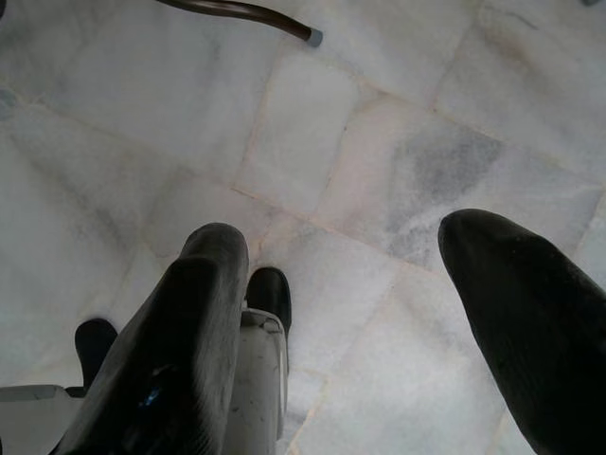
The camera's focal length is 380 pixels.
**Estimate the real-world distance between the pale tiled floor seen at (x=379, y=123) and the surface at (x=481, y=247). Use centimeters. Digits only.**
58.5

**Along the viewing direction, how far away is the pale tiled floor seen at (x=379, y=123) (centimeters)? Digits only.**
63.5

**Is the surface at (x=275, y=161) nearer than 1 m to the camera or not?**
yes

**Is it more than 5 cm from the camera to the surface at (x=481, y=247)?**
yes

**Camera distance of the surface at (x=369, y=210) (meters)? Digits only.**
0.631

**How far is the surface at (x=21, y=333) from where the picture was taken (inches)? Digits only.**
25.1

